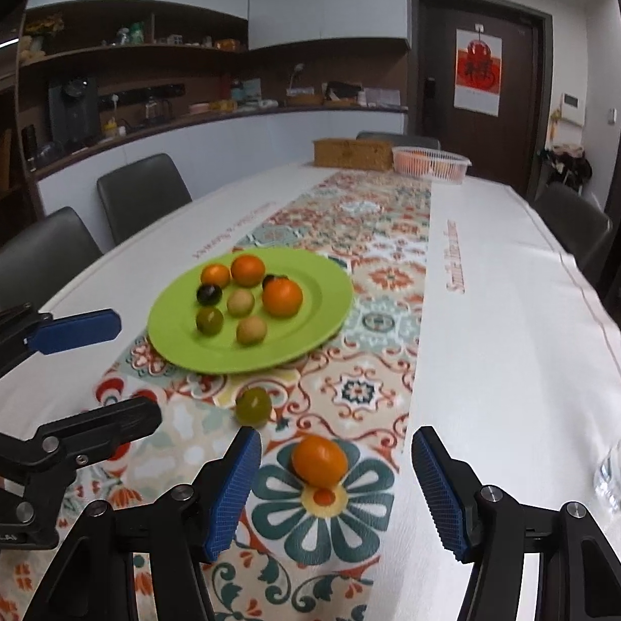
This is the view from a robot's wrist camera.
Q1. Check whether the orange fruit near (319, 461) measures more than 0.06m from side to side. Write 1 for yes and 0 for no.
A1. 0

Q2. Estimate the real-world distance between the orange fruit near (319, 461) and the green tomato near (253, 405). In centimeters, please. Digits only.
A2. 6.3

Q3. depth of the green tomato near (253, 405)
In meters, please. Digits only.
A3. 0.207

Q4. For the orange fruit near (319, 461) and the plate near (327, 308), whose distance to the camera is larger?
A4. plate

